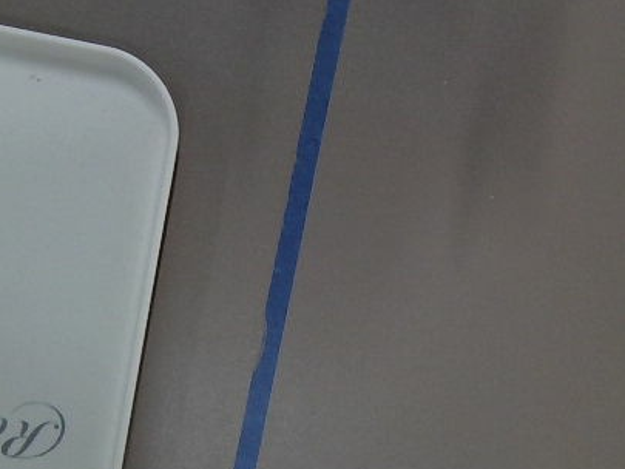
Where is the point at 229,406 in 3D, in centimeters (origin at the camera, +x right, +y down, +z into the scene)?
(-3.9, 8.0, 32.6)

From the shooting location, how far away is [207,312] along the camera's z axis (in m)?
0.322

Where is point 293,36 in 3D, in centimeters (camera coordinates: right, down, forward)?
(-0.8, -8.7, 31.7)

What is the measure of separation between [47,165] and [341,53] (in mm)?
139

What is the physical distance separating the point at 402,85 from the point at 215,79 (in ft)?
0.272

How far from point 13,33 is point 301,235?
15.1 cm

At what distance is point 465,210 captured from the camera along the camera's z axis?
327 mm

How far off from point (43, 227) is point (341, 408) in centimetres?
15.8

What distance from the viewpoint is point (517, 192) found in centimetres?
32.8

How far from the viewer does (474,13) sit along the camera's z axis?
12.66 inches

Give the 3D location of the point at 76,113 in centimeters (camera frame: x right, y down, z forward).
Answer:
(-10.3, -5.3, 31.1)

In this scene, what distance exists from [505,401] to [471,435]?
0.074 ft

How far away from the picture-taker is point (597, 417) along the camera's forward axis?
339 millimetres

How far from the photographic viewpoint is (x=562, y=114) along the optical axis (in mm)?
327

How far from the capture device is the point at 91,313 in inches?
12.47

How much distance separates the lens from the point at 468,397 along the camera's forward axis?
334mm

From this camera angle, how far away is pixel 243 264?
0.322 meters

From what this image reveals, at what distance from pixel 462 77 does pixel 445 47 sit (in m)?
0.016
